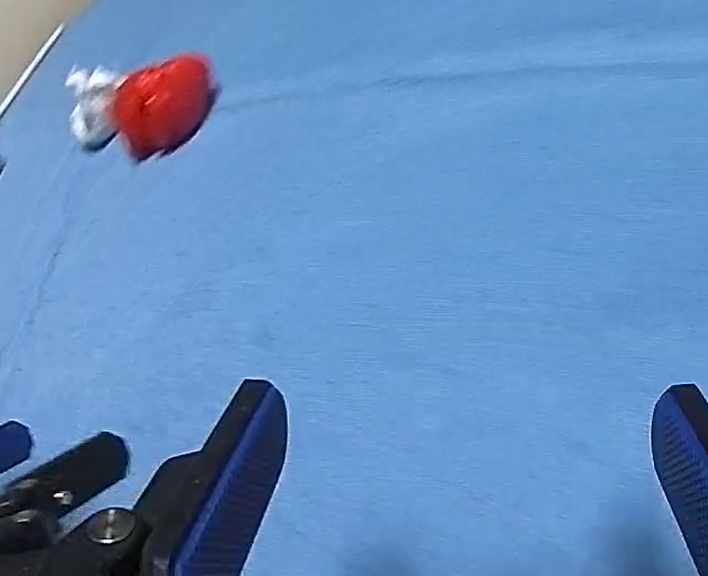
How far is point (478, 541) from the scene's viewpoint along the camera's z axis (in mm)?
199

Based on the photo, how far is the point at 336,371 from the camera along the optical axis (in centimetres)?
26.3

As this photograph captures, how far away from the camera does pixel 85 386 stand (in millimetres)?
340

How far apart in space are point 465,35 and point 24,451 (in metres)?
0.30

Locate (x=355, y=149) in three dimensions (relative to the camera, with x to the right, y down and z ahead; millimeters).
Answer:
(0, -68, 330)

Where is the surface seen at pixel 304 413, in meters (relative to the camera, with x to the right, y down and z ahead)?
(-0.020, 0.048, 0.260)

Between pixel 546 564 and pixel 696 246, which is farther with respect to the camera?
pixel 696 246

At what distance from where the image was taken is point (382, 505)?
0.22 meters

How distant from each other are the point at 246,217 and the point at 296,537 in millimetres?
170

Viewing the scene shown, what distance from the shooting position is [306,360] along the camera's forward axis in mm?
275

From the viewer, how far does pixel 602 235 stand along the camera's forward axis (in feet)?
0.77

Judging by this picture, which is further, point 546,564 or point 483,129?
point 483,129

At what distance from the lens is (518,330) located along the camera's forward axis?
0.760 ft

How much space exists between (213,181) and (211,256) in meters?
0.06

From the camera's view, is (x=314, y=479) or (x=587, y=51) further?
(x=587, y=51)

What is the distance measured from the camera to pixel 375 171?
31.5cm

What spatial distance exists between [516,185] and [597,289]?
64mm

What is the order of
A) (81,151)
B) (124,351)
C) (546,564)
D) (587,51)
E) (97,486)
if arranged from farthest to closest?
(81,151), (124,351), (587,51), (97,486), (546,564)

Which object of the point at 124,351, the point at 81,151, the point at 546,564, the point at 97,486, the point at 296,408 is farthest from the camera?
the point at 81,151

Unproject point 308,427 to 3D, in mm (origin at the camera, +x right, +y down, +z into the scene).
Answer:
(-18, 53, 256)

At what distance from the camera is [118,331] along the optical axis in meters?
0.35

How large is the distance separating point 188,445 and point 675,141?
0.774 ft

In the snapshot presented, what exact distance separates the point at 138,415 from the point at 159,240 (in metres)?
0.11
